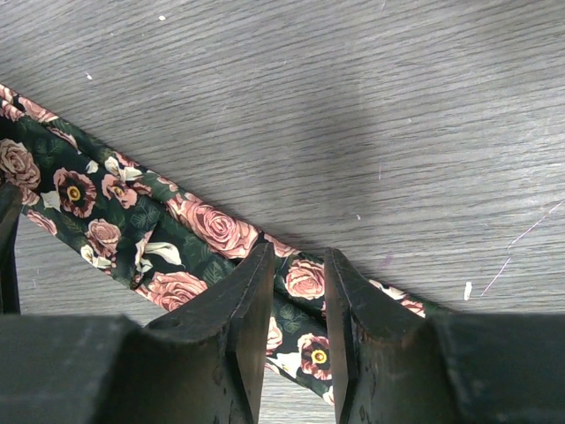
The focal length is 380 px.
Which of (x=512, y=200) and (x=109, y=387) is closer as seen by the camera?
(x=109, y=387)

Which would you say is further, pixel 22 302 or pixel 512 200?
pixel 22 302

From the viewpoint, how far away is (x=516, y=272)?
0.144m

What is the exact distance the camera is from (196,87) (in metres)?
0.158

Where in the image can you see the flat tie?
[210,225]

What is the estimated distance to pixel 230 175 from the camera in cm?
16.7

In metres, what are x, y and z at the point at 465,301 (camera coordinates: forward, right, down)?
(0.155, 0.077, 0.037)

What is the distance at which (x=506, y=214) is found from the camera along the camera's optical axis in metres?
0.138

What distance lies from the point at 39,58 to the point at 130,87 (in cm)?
4.7

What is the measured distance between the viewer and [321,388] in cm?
17.8

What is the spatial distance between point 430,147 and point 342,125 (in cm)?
3.4

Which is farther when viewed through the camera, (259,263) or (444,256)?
(444,256)

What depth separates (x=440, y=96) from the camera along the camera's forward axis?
13.2 centimetres

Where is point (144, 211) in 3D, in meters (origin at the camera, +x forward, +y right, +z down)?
(0.175, -0.062, 0.000)

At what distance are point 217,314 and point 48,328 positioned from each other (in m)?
0.050

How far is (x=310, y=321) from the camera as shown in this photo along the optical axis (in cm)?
17.2

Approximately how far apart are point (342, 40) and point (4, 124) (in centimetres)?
15.9

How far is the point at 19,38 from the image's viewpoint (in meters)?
0.175
